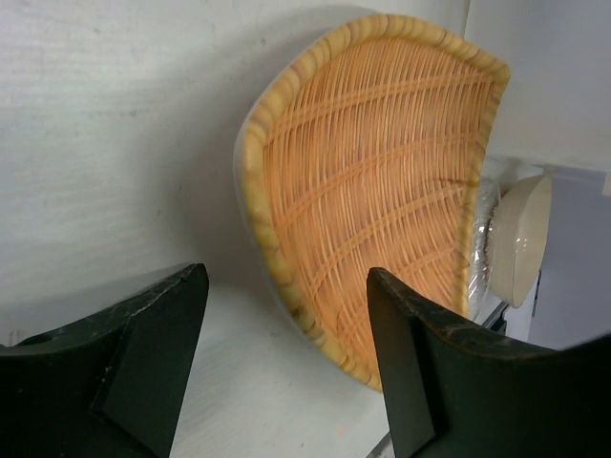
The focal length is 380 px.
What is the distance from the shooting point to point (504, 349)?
0.067 m

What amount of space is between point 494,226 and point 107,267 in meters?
0.388

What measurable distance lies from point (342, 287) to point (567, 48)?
7.80 inches

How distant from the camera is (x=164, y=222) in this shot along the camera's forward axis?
0.450 feet

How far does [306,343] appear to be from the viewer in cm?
21.3

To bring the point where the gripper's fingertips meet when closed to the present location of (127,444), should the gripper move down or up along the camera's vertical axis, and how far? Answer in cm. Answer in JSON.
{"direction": "down", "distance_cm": 3.2}

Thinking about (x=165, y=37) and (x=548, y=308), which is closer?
(x=165, y=37)

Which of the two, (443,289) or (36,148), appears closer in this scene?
(36,148)

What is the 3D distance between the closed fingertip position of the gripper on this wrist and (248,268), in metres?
0.028

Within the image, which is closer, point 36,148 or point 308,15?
point 36,148

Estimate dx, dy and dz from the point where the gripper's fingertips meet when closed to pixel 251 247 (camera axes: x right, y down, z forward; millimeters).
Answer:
(-16, -10, 21)

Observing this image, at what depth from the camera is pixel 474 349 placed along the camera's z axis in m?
0.067

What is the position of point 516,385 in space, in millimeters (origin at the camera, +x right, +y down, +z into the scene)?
(28, 20, 48)

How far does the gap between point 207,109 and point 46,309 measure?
8.7 cm

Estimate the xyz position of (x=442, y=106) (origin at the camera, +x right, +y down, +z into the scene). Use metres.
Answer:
(0.090, -0.079, 0.233)

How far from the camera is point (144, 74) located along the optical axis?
0.402 ft

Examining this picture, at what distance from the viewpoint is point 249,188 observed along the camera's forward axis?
4.38 inches

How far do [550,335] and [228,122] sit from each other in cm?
74.8

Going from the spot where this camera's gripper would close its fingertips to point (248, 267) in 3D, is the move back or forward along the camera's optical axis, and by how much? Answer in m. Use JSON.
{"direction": "forward", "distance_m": 0.021}

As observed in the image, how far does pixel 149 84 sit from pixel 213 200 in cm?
4.8

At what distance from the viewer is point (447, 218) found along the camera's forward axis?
26.6cm

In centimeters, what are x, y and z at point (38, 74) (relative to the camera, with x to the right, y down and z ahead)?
(-7.2, -4.4, 10.2)

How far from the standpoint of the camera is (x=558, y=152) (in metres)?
0.236

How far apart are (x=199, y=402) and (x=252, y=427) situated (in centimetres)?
4.5

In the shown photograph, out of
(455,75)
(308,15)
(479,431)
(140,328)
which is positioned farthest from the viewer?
(455,75)

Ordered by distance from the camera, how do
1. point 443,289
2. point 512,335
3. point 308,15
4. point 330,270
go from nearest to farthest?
point 308,15 < point 330,270 < point 443,289 < point 512,335

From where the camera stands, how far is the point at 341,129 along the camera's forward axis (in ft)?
0.602
